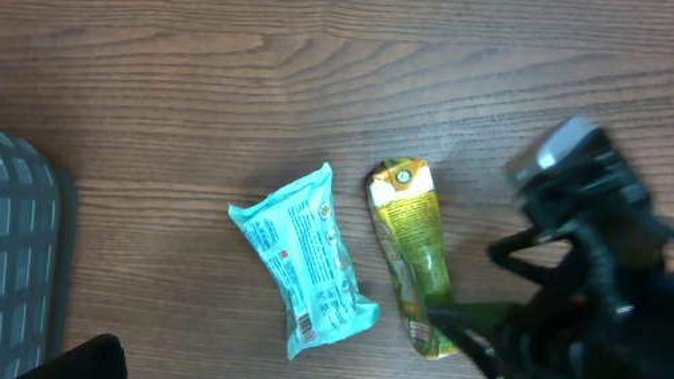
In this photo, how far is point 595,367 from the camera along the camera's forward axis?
7.9 cm

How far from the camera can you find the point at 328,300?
309 millimetres

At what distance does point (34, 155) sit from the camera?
30.0cm

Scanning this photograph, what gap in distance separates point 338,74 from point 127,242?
21.6 centimetres

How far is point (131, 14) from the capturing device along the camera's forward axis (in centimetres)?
35.7

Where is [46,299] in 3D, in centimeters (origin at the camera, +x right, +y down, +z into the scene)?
(-20.5, 7.8, 30.4)

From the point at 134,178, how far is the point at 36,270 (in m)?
0.096

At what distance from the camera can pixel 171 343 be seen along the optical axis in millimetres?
345

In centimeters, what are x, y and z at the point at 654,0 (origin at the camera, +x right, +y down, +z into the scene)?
(25.2, -15.0, 34.2)

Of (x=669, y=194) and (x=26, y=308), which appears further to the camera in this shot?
(x=669, y=194)

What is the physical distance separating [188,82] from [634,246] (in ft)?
1.050

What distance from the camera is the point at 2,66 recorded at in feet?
1.177

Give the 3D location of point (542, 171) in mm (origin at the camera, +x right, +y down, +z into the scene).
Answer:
(86, -7, 179)

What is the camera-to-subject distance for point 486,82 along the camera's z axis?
344 millimetres

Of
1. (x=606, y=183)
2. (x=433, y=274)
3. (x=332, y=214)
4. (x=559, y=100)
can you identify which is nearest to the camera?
(x=606, y=183)

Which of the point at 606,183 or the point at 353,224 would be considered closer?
the point at 606,183

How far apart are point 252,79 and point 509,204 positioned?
8.92 inches

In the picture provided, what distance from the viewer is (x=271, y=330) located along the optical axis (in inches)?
13.48

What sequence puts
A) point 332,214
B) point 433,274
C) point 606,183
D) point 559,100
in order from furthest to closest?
point 559,100, point 332,214, point 433,274, point 606,183

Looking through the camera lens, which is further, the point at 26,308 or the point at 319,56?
the point at 319,56

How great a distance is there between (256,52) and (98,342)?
0.300m

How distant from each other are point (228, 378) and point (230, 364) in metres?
0.011

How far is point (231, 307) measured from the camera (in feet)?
1.129
